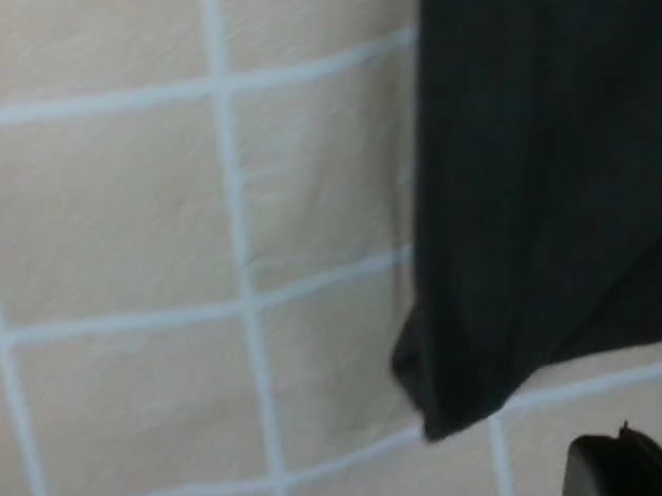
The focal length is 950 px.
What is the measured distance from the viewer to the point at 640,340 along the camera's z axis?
203 millimetres

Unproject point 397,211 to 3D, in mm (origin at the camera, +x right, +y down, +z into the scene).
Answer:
(13, -7, 183)

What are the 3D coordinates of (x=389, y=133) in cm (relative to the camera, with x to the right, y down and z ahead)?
(1.1, -2.1, 17.7)

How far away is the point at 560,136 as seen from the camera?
183mm

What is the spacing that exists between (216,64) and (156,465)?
0.082 metres

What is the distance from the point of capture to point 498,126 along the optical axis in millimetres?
180

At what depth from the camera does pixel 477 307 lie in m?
0.192

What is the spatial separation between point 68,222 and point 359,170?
5.5cm

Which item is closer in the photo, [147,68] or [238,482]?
[147,68]

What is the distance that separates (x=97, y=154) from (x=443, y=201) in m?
0.065

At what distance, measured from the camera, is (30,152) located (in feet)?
0.545

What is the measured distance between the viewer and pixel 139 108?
6.57 inches

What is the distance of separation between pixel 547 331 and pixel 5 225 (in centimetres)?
10.9

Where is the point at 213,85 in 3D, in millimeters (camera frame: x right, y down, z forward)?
(-21, -29, 168)

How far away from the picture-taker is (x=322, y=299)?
0.611 ft

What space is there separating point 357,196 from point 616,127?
51 mm

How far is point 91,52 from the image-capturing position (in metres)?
0.162

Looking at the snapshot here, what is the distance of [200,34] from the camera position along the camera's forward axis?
16.4 cm

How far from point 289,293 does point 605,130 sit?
6.8cm
